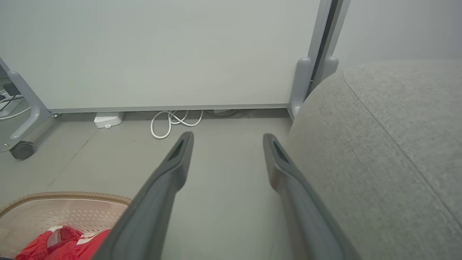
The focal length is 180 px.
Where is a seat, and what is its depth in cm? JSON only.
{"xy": [378, 144], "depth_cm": 14.8}
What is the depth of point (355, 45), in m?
0.481
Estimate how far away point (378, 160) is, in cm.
14.2
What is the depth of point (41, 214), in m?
0.329
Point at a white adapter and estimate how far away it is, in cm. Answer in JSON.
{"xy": [108, 120], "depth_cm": 67.8}
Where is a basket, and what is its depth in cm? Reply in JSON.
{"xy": [72, 196], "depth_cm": 30.9}
